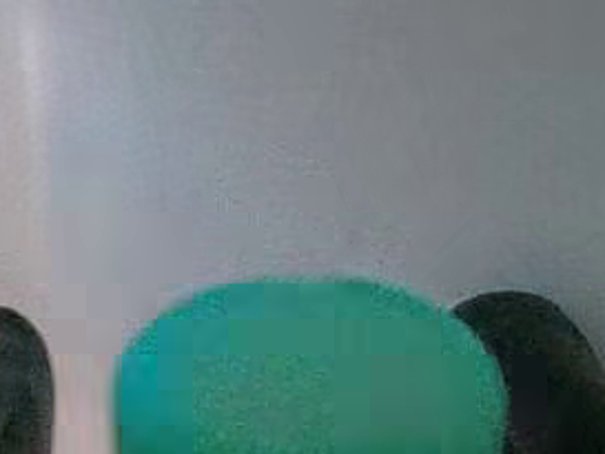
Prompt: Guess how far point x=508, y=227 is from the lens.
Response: Maybe 0.102 m.

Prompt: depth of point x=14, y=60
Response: Maybe 0.098 m.

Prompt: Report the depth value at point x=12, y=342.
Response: Roughly 0.087 m.

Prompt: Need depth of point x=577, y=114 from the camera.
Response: That's 0.095 m.

